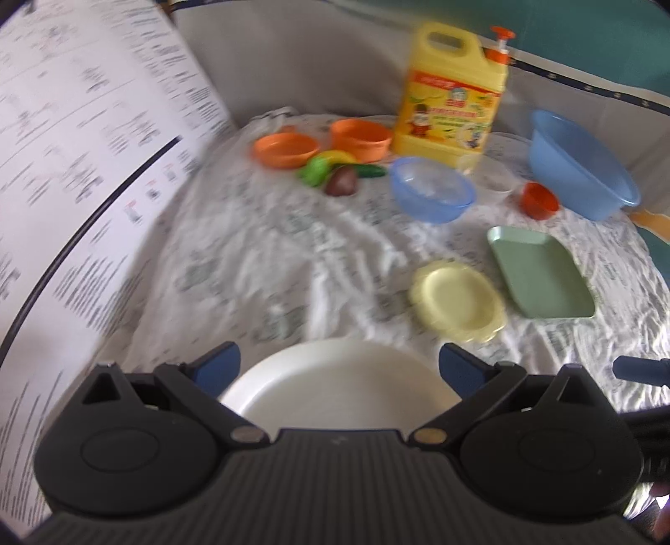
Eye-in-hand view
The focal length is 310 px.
Prompt: The table @ (272, 273) — depth? Reply in plain English.
Response: The depth is 29.2 cm.

Prompt: Need depth of the white round plate @ (335, 386) from the camera. Reply in plain English.
Response: Around 21.5 cm.

Prompt: What's the depth of the printed sheet @ (84, 168) in this frame? Reply in plain English.
Response: That's 26.1 cm.

Prompt: Depth of the point at (417, 401) from the viewer? Reply in plain English.
Response: About 20.7 cm.

Prompt: Between the yellow detergent jug @ (452, 97) and the point at (342, 274), which is nearer the lens? Reply in plain English.
Response: Closer: the point at (342, 274)

Prompt: How much distance lies between the yellow detergent jug @ (452, 97) and the white round plate @ (335, 386), point to point? Reply in plain English.
Response: The distance is about 41.2 cm.

Prompt: Estimate the distance between the camera and the point at (449, 97). Reply in plain English.
Response: I'd say 38.5 cm.

Prompt: Tell me how far it is between the printed sheet @ (84, 168) and the table @ (272, 273). Reply in plain English.
Response: Just about 26.8 cm.

